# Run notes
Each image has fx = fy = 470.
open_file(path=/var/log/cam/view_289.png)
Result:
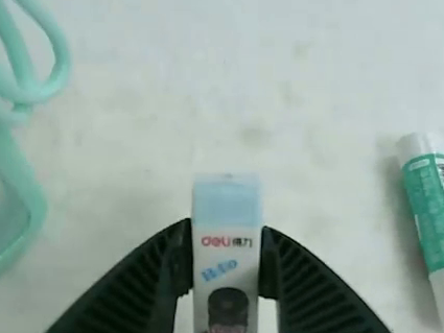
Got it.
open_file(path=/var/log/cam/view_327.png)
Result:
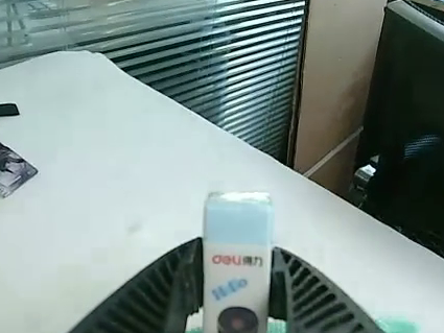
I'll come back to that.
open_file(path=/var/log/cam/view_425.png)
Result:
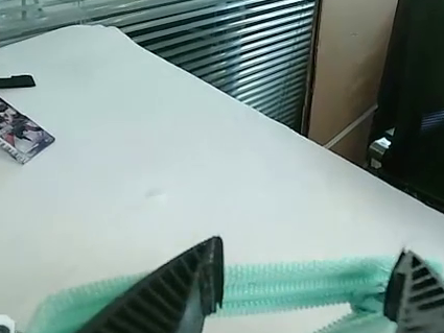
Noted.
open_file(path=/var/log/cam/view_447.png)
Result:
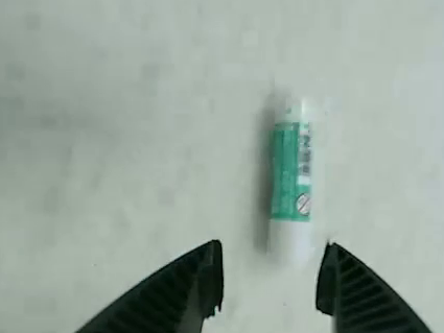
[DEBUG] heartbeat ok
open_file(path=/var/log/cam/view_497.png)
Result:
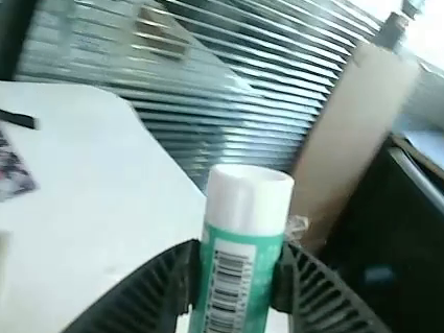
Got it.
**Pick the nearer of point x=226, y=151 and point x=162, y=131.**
point x=162, y=131

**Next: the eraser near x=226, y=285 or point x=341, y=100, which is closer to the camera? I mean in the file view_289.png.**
eraser near x=226, y=285

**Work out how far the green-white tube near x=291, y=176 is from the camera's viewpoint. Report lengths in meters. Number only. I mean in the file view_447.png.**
0.230

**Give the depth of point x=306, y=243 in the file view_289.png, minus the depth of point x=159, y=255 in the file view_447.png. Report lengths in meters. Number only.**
-0.038

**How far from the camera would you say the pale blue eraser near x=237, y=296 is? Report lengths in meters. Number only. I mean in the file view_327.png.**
0.126

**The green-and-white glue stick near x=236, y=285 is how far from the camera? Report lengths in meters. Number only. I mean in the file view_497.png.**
0.124

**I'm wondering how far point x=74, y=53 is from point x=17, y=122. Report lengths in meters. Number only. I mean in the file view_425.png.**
0.140

